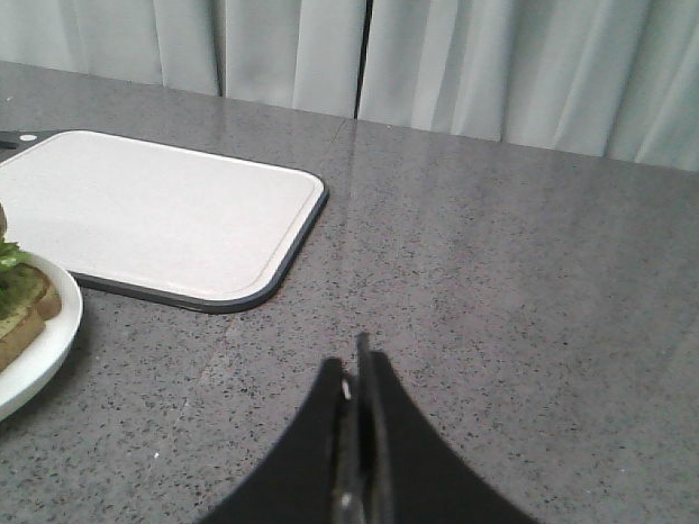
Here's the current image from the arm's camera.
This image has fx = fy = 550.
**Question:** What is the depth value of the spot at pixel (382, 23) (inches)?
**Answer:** ~27.3 in

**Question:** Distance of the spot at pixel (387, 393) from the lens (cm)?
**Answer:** ~9.5 cm

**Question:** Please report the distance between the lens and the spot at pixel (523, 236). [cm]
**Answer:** ~52.9 cm

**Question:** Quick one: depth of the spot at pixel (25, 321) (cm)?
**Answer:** ~33.9 cm

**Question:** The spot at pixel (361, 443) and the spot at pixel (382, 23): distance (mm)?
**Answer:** ~685 mm

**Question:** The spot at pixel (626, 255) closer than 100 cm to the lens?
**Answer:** yes

